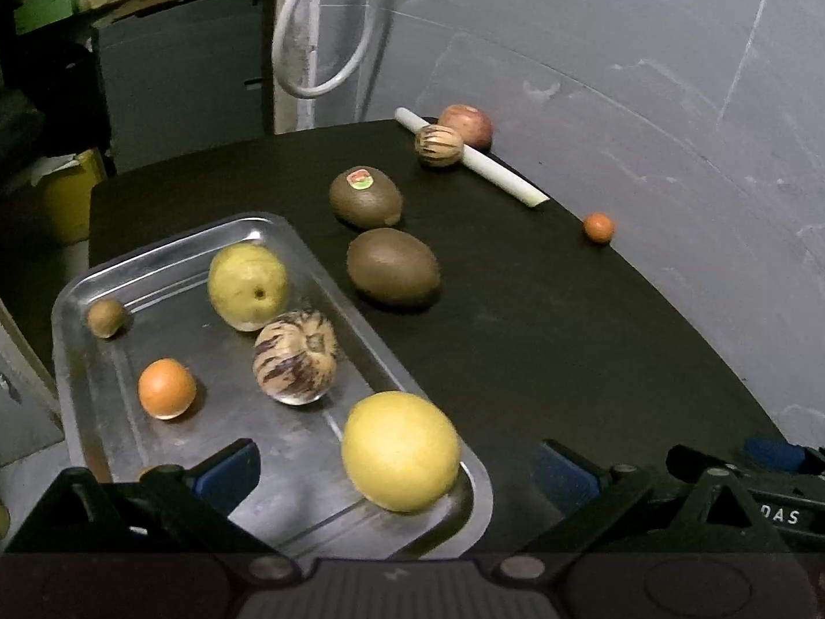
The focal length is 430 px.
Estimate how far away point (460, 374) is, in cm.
28.8
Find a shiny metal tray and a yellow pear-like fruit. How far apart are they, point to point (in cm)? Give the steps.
Shiny metal tray: pixel (304, 508), depth ≈ 21.5 cm
Yellow pear-like fruit: pixel (400, 448), depth ≈ 19.1 cm
Offset in the image plane ≈ 6.7 cm
Depth offset = 21.5 - 19.1 = 2.4 cm
Distance = √(offset in the image plane² + depth offset²) = √(6.7² + 2.4²) = 7.1 cm
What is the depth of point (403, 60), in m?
0.601
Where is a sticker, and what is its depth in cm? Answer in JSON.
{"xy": [359, 179], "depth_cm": 34.6}
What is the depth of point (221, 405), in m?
0.246
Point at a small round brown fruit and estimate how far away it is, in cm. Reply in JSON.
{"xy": [105, 315], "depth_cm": 24.8}
